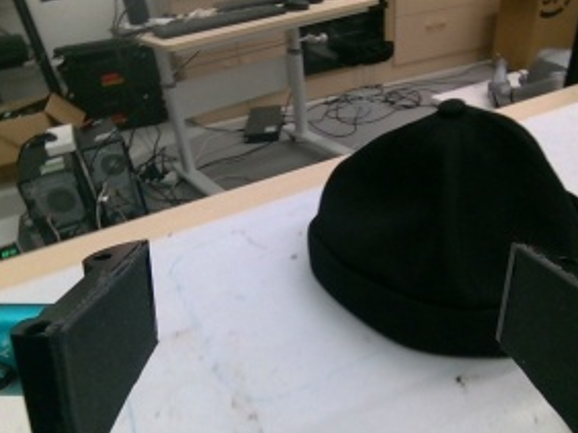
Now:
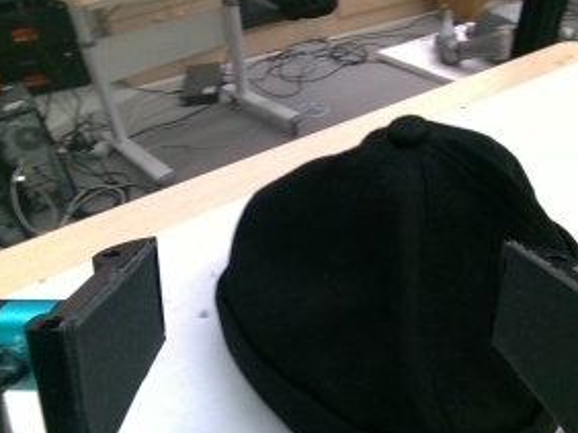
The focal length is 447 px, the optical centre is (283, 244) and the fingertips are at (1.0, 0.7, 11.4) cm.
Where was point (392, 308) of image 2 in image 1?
[438, 221]
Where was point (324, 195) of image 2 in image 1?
[392, 154]
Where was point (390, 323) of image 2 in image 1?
[437, 230]
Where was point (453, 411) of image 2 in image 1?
[481, 288]
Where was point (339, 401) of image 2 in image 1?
[400, 284]
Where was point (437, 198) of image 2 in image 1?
[471, 149]
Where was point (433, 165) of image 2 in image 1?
[469, 128]
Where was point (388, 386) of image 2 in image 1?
[435, 270]
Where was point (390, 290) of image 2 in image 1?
[437, 210]
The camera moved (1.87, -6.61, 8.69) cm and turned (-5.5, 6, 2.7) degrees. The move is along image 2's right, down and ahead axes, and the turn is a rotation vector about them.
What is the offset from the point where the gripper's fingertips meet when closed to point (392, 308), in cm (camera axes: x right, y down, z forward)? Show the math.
In image 1: (438, 221)
Lens distortion: small
Corrected for the turn = (438, 221) rotated by (5.5, -6, -2.7) degrees = (386, 173)
Parallax in y = 173 - 308 = -135 px
Pixels from centre = 173 - 244 = -71 px
Depth = (focal length · move down - pixels from centre · move ahead) / parallax = (447 · (-6.61) - (-71) · 8.69) / (-135) = (-2954.67 - (-616.99)) / (-135) = -2337.68 / (-135) = 17.3 cm
Right of the camera = (x - centre x) · depth / focal length = (392 - 283) · 17.3 / 447 = 4.2 cm
Down from the camera = (y - centre y) · depth / focal length = (308 - 244) · 17.3 / 447 = 2.5 cm
Offset = (right, down, depth) - fingertips = (4.2, 2.5, 17.3) - (1.0, 0.7, 11.4) = (3.2, 1.8, 5.9) cm
Is that point where the fingertips would close? no
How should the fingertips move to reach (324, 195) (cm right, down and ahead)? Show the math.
In image 1: (392, 154)
Lens distortion: small
Corrected for the turn = (392, 154) rotated by (5.5, -6, -2.7) degrees = (340, 107)
Parallax in y = 107 - 195 = -88 px
Pixels from centre = 107 - 244 = -137 px
Depth = (focal length · move down - pixels from centre · move ahead) / parallax = (447 · (-6.61) - (-137) · 8.69) / (-88) = (-2954.67 - (-1190.53)) / (-88) = -1764.14 / (-88) = 20.0 cm
Right of the camera = (x - centre x) · depth / focal length = (324 - 283) · 20.0 / 447 = 1.8 cm
Down from the camera = (y - centre y) · depth / focal length = (195 - 244) · 20.0 / 447 = -2.2 cm
Offset = (right, down, depth) - fingertips = (1.8, -2.2, 20.0) - (1.0, 0.7, 11.4) = (0.8, -2.9, 8.6) cm
Is that point where the fingertips would close? no
